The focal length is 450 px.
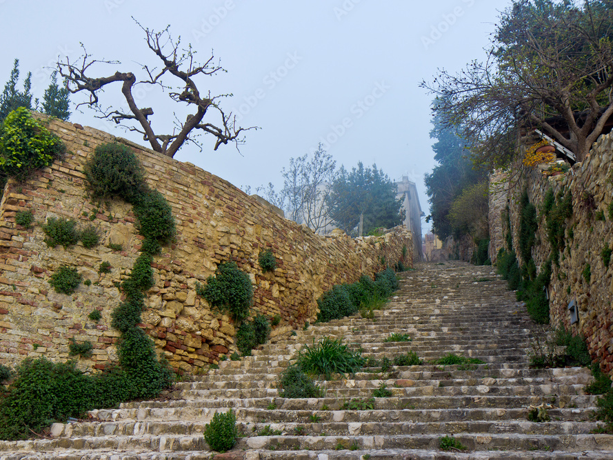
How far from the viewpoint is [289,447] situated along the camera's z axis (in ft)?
16.2

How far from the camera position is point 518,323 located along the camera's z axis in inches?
348

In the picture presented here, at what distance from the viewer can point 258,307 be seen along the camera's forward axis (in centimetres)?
919

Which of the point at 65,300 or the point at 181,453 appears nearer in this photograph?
the point at 181,453

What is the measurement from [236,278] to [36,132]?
413cm

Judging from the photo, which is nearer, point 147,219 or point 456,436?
point 456,436

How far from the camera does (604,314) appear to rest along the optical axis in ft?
18.2

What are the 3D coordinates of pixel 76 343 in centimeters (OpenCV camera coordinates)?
(-330, 163, 642)

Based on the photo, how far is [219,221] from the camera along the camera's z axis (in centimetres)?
891

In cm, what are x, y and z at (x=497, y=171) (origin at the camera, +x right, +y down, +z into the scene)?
(628, -193, 1489)

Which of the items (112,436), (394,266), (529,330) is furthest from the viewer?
(394,266)

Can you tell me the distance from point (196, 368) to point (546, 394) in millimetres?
5288

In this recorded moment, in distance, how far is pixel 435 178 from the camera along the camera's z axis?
30.1 meters

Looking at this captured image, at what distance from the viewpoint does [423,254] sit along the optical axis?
135ft

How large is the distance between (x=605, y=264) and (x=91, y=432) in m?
6.77

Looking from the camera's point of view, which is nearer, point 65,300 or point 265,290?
point 65,300

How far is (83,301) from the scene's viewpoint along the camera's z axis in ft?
22.0

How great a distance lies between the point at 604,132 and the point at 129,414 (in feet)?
37.3

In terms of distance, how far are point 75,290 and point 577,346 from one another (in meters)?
7.24

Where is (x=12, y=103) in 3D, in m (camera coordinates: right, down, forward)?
(-8.78, -3.79, 13.38)

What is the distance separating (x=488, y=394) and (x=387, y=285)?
29.5 feet

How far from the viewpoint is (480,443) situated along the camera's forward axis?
4.56 metres

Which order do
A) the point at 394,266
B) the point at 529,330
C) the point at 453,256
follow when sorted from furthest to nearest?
the point at 453,256 > the point at 394,266 > the point at 529,330
